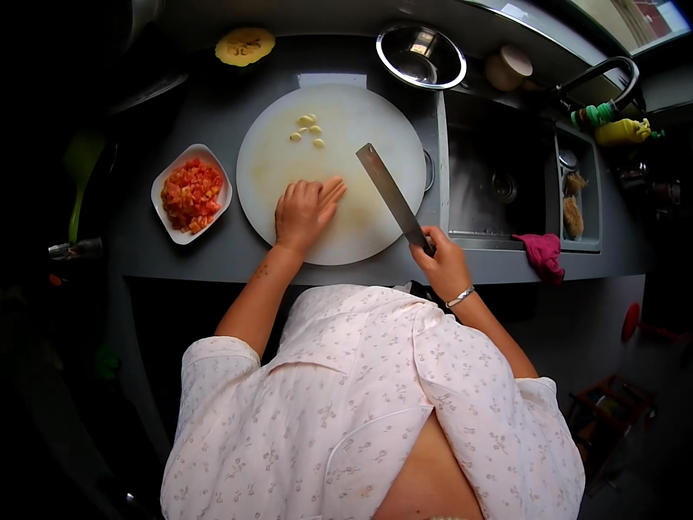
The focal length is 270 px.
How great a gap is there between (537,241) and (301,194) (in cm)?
57.6

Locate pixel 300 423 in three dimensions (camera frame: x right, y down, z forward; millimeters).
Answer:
(-34, 121, 169)

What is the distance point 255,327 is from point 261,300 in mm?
43

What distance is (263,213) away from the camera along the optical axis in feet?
1.62

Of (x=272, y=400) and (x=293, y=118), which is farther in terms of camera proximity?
(x=293, y=118)

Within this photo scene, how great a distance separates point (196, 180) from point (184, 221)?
0.09 metres

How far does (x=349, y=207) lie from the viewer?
0.49m

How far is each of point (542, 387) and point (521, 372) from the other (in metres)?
0.05

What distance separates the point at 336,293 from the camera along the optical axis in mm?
474

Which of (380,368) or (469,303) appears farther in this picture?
(469,303)

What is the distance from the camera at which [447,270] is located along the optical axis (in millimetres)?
380

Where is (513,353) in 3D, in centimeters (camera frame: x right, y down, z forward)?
(25.5, 14.5, 33.4)

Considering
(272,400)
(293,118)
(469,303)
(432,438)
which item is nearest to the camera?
(432,438)

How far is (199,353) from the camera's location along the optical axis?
28.6 cm

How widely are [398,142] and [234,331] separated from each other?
446mm

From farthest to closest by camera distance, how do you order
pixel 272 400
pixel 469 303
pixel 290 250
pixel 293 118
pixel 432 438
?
1. pixel 293 118
2. pixel 290 250
3. pixel 469 303
4. pixel 272 400
5. pixel 432 438

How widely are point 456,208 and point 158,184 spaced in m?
1.18

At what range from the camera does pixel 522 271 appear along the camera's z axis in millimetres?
562

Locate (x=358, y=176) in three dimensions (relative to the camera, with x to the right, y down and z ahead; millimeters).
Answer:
(22, -159, 492)

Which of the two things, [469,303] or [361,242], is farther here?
[361,242]

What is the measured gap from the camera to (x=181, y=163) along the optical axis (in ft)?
1.52

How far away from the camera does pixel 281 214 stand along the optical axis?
17.18 inches

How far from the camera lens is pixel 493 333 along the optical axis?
348mm
